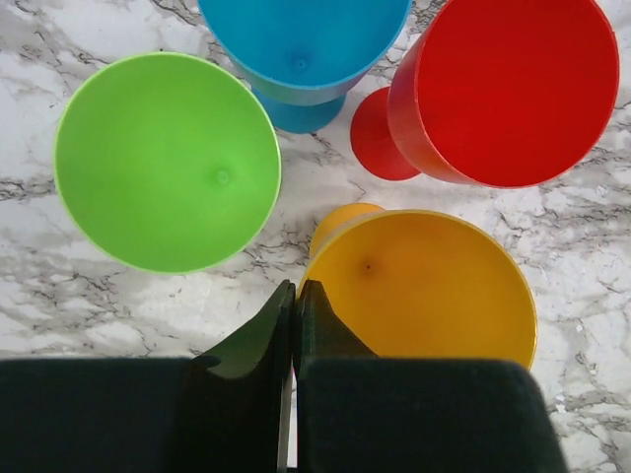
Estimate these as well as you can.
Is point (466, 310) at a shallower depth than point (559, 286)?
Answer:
yes
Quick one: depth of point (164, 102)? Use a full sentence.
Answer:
The z-distance from the camera to point (164, 102) is 16.6 centimeters.
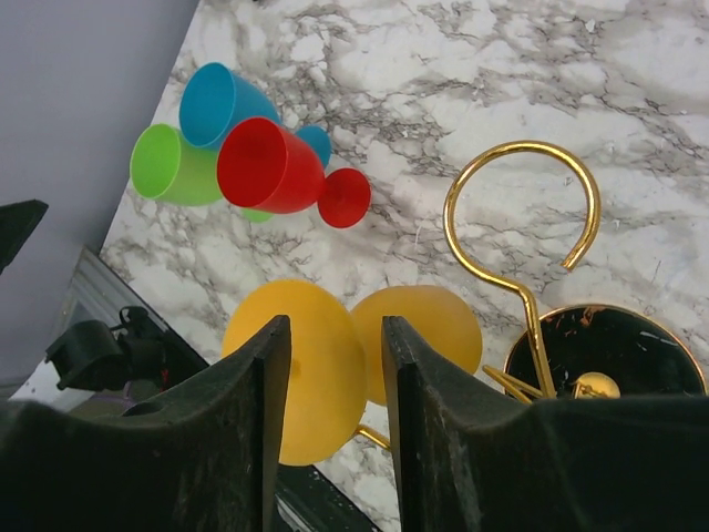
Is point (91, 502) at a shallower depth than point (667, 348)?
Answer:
yes
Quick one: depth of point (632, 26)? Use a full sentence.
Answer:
The z-distance from the camera to point (632, 26) is 39.8 centimeters.
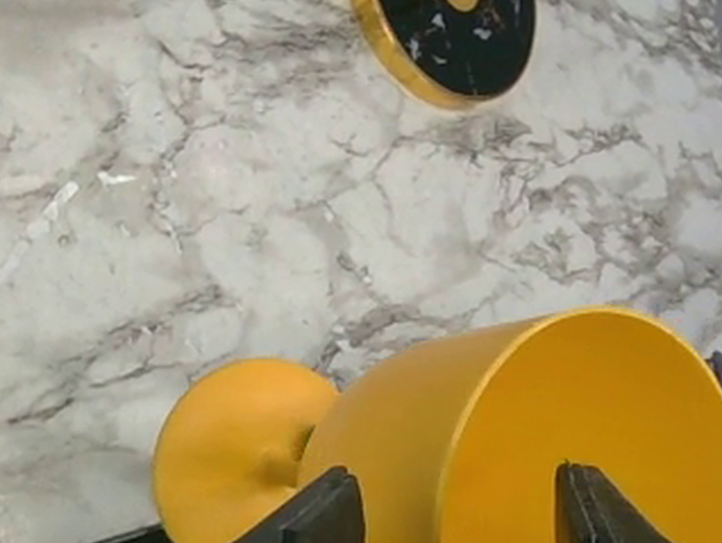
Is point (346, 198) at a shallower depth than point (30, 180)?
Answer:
no
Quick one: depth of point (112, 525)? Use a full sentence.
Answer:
The z-distance from the camera to point (112, 525) is 45.4 centimeters.
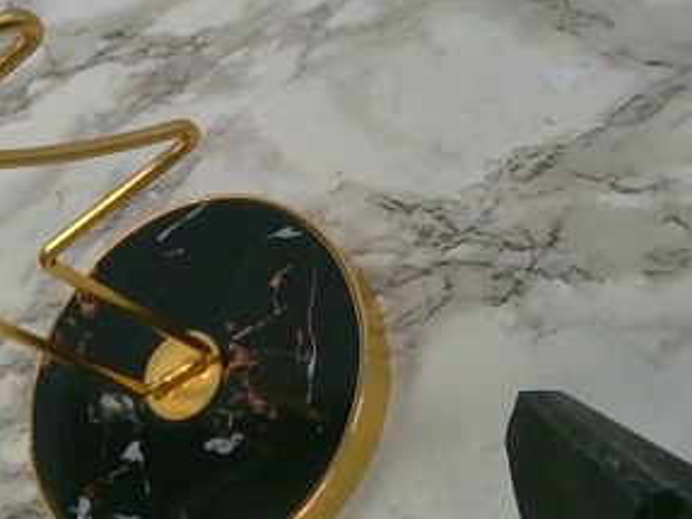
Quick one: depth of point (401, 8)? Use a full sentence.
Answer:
The z-distance from the camera to point (401, 8) is 41.7 centimeters.
